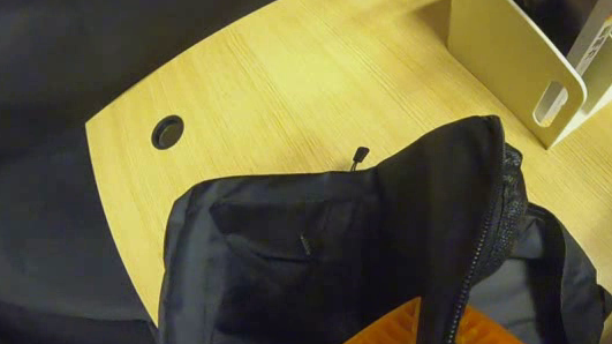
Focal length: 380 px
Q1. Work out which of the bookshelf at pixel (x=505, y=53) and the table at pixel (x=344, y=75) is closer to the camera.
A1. bookshelf

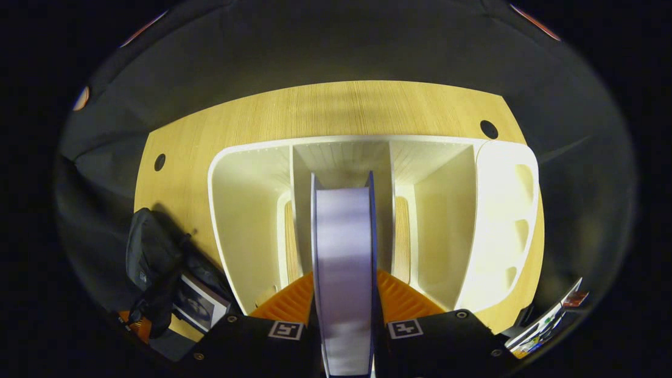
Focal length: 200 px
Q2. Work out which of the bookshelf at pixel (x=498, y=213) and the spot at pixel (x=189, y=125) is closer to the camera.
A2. bookshelf at pixel (x=498, y=213)

